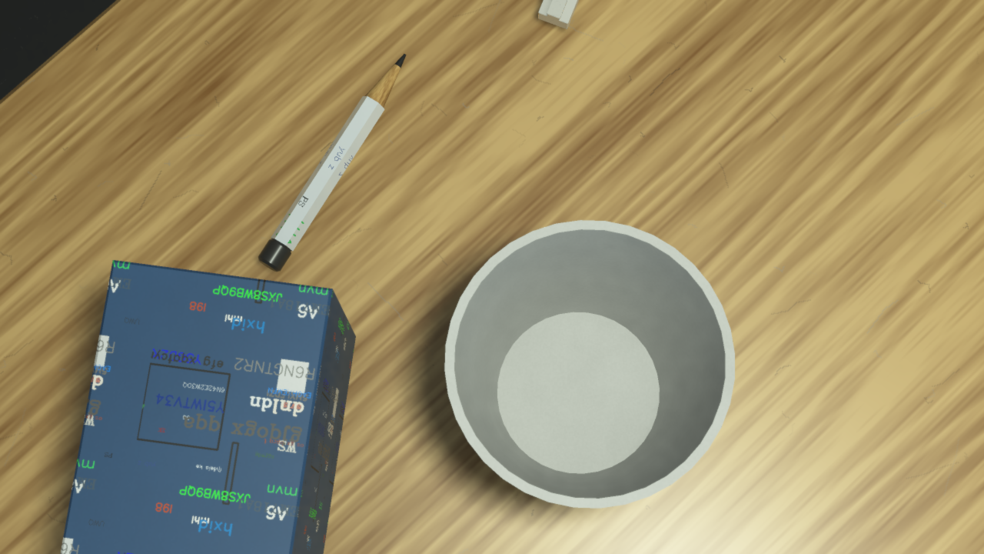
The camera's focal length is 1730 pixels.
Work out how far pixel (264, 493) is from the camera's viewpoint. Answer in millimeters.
517 mm

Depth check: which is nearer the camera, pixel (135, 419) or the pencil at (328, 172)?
pixel (135, 419)

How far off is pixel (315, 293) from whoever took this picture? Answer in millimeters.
529 mm

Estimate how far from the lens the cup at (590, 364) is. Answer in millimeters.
615 mm

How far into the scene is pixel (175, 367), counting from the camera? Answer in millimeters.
524 mm

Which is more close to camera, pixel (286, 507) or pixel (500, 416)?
pixel (286, 507)

